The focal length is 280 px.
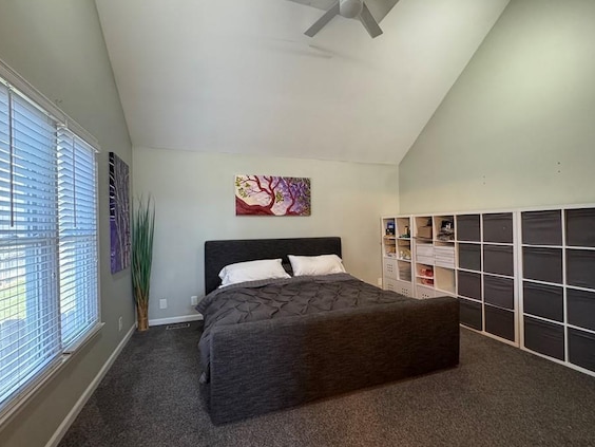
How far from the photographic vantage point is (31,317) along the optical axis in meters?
1.32

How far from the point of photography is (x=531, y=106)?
8.97 feet

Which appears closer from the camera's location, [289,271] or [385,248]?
[289,271]

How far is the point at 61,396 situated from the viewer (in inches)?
61.1

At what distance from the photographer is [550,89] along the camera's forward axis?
8.47 feet

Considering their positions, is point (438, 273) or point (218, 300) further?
point (438, 273)

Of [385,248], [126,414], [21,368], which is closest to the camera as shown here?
[21,368]

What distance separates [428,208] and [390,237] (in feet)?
2.22

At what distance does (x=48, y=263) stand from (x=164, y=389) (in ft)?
3.89

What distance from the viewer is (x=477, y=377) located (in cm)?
205

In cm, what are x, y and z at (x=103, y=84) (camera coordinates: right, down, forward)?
(-163, -117, 237)

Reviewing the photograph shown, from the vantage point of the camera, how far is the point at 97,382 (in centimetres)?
203

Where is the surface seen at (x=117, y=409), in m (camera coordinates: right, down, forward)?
(-1.16, 1.20, 1.78)

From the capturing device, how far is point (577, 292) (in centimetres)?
217

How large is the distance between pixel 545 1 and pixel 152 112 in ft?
13.1

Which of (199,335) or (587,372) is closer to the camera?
(587,372)

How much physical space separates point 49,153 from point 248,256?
2349 millimetres

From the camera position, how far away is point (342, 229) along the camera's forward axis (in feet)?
13.9

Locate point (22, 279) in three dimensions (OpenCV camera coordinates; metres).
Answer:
(-1.26, 0.26, 1.27)

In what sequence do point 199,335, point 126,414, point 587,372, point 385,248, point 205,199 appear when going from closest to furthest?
point 126,414, point 587,372, point 199,335, point 205,199, point 385,248

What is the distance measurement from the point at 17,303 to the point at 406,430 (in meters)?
2.07

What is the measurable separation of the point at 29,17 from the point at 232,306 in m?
2.12

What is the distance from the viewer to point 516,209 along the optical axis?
2.58 meters
